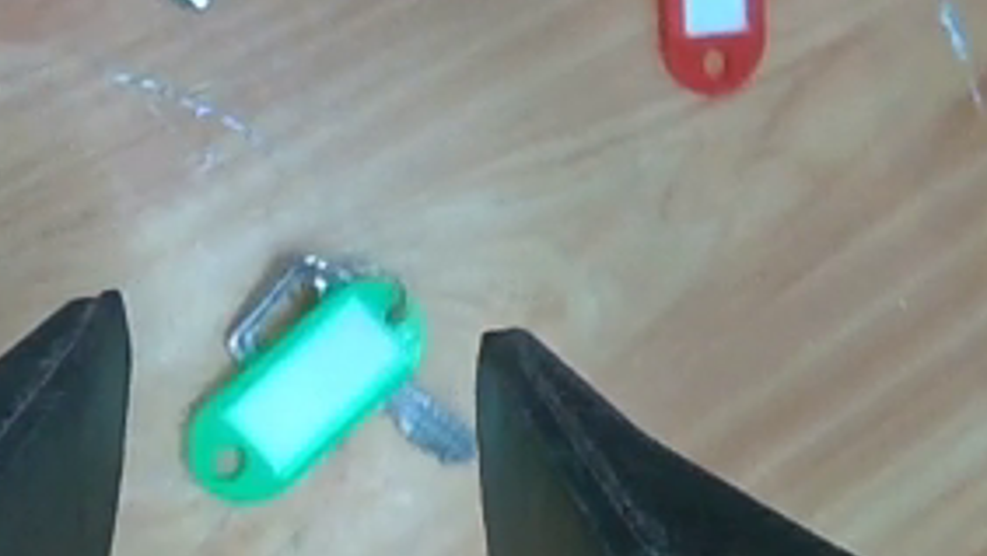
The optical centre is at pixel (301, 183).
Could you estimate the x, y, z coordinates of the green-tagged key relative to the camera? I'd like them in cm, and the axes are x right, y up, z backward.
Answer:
[0.7, -3.0, -23.8]
